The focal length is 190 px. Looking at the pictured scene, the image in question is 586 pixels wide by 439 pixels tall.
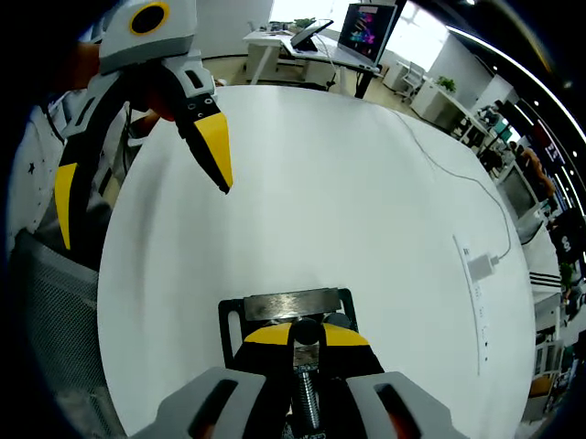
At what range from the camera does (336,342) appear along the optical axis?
8.6cm

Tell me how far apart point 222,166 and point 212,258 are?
10.9 cm

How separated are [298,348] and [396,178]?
0.318 metres

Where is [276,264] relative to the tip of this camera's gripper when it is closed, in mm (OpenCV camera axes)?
(-31, -27, 78)

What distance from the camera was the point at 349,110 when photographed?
40.2 centimetres

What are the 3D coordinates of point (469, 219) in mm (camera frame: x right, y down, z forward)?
(394, -30, 331)

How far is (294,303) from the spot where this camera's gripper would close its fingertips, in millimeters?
25

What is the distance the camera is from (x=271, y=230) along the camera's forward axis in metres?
0.219

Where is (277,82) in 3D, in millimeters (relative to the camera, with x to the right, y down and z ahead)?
(-326, -2043, 2059)

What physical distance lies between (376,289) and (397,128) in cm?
44.1

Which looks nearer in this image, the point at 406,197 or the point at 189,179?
the point at 189,179

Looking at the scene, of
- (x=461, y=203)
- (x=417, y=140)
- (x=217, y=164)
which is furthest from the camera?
(x=417, y=140)

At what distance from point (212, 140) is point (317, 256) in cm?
15.9

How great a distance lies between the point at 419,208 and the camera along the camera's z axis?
0.294 meters

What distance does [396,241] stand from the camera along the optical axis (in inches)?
9.87

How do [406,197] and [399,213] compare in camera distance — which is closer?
[399,213]

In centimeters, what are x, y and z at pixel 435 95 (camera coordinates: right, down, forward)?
(222.2, -228.3, 204.1)

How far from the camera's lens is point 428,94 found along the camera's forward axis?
7.131ft

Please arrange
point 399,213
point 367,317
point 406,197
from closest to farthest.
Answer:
point 367,317 < point 399,213 < point 406,197

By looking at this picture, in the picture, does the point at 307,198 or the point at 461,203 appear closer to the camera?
the point at 307,198

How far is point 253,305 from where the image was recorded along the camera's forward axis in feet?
0.460

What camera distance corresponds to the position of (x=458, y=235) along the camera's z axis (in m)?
0.295

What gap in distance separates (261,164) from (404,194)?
240 millimetres

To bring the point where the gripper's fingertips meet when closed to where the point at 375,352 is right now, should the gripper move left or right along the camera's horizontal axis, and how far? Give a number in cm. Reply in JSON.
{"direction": "right", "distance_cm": 8.0}

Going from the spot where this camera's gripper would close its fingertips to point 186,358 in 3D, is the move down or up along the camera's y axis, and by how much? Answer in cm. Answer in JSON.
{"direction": "down", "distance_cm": 6.3}

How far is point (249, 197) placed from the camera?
23.3cm

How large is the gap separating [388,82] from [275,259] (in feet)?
15.006
